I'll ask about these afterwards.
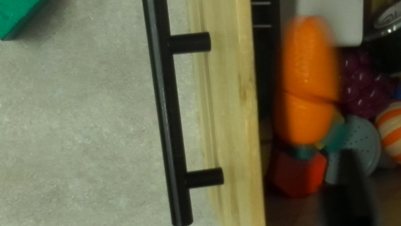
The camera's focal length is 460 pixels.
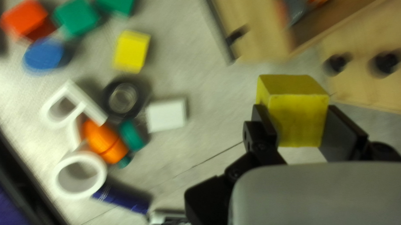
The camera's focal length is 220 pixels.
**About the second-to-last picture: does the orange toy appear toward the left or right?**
right

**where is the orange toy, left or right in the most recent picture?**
left

